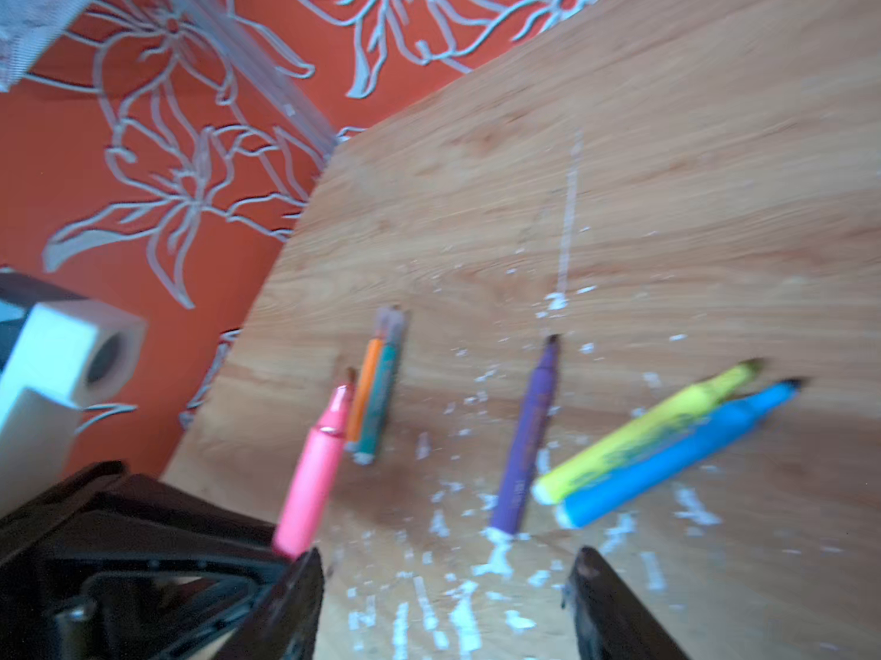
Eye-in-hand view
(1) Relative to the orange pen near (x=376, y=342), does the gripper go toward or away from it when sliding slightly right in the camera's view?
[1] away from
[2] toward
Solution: 1
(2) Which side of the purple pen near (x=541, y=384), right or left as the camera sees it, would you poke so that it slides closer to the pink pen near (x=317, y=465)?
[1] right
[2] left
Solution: 1
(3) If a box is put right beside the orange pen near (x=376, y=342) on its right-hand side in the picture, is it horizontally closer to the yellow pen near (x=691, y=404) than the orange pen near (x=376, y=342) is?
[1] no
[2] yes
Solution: 2
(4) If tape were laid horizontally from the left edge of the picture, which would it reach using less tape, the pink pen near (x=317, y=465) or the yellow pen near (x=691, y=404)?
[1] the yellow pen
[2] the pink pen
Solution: 2
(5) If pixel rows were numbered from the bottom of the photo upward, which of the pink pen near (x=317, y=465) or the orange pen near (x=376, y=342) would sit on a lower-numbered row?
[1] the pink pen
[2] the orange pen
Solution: 1
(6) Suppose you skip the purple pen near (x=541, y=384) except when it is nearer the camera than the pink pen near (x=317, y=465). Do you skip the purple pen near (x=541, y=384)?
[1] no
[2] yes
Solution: 2
